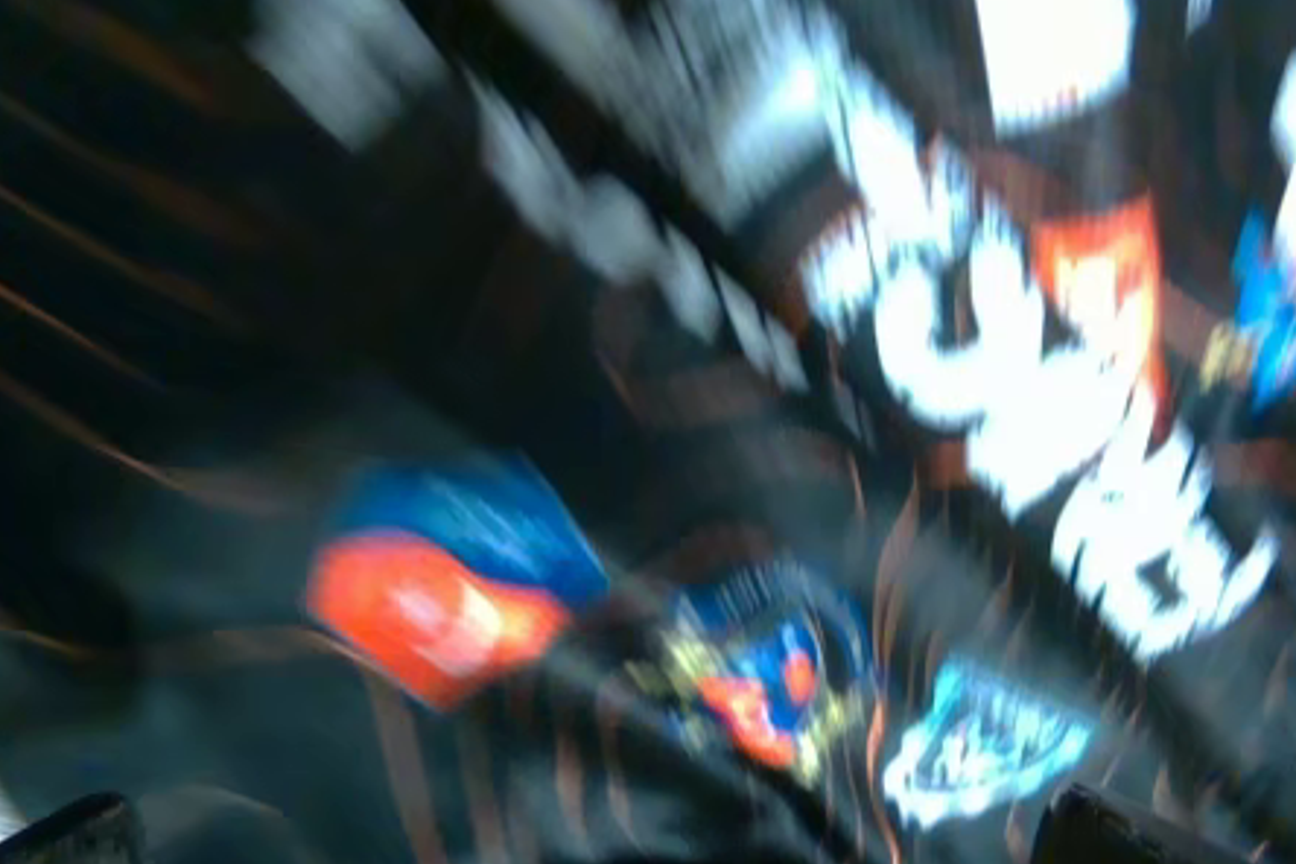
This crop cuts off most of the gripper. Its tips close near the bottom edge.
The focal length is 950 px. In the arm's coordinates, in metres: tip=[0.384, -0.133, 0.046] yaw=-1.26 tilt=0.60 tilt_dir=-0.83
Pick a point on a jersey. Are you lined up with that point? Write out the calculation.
Jersey: at (91, 299)
Spot straight below the gripper: (390, 658)
Gap right in the picture ~ -0.036 m
Gap up in the picture ~ 0.052 m
Picture right, in the arm's axes = (cos(yaw), sin(yaw)) = (cos(-1.26), sin(-1.26)) = (0.306, -0.952)
Picture up, in the arm's axes = (-sin(yaw), cos(yaw)) = (0.952, 0.306)
Move = gap right * picture right + gap up * picture up = -0.036 * (0.306, -0.952) + 0.052 * (0.952, 0.306) = (0.038, 0.050) m
Target = tip + move = (0.384, -0.133) + (0.038, 0.050) = (0.422, -0.083) m
Distance to move = sqrt(0.038**2 + 0.050**2) = 0.063 m
Lined up (within 0.02 m)? 0.063 >= 0.02, so no
